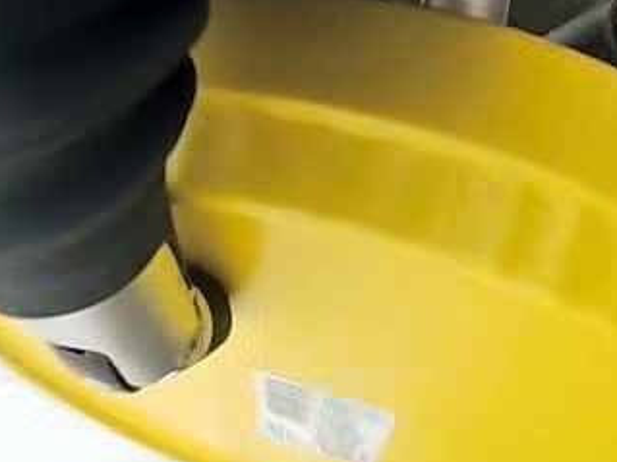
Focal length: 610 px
1. The spot at (196, 205) vs the spot at (370, 389), which is nearer the lens?
[A] the spot at (196, 205)
[B] the spot at (370, 389)
[A]
2. which is nearer, the spot at (10, 12) or the spot at (200, 99)
[A] the spot at (200, 99)
[B] the spot at (10, 12)
[B]
3. How much further from the camera does the spot at (204, 240) appear to be than the spot at (45, 261)?
[A] 5.6 cm
[B] 3.8 cm
[B]
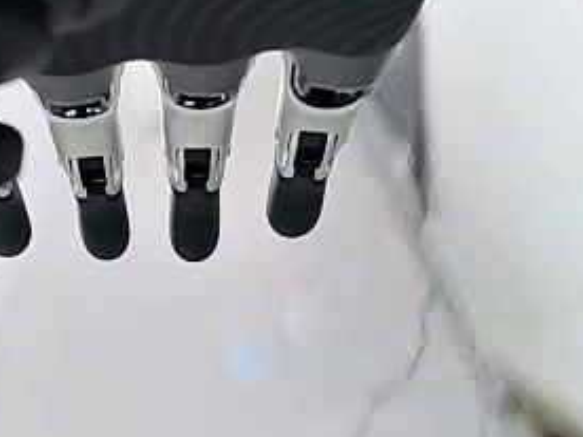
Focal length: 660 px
4. The spot at (459, 362) vs the spot at (296, 212), which is nearer the lens?
[A] the spot at (459, 362)
[B] the spot at (296, 212)
[B]
5. which is nearer, the spot at (1, 176) or the spot at (427, 292)
[A] the spot at (1, 176)
[B] the spot at (427, 292)
[A]
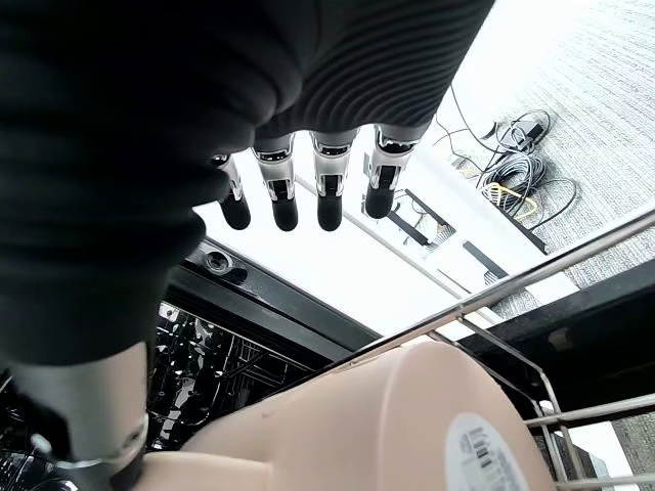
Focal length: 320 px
6. The spot at (550, 268) vs the spot at (355, 104), which is nearer the lens?
[A] the spot at (355, 104)
[B] the spot at (550, 268)
[A]
7. which is nearer, the spot at (75, 436) or the spot at (648, 129)
[A] the spot at (648, 129)
[B] the spot at (75, 436)
[B]
